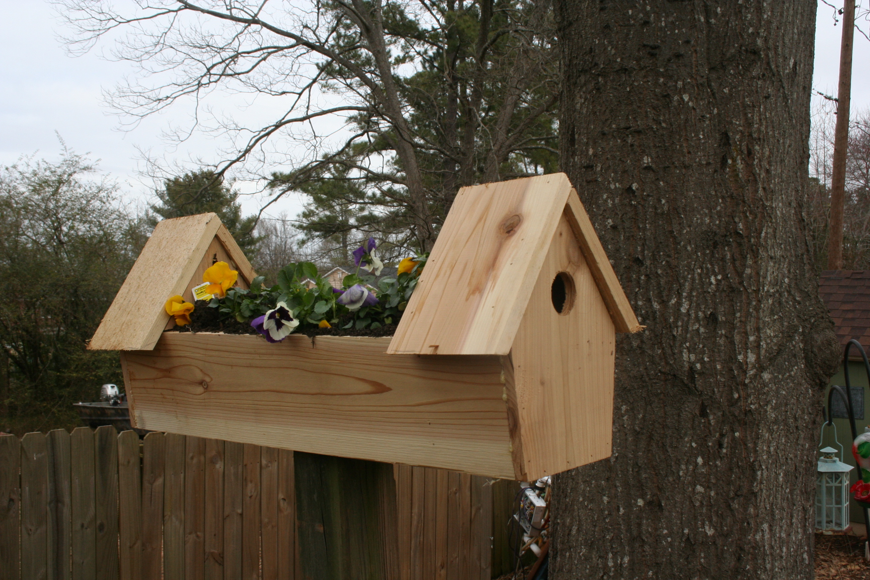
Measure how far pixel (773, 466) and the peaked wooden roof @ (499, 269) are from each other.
around 842 millimetres

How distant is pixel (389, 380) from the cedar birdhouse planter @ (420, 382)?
around 47 millimetres

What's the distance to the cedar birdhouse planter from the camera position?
around 965 millimetres

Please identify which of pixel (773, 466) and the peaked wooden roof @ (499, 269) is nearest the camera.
the peaked wooden roof @ (499, 269)

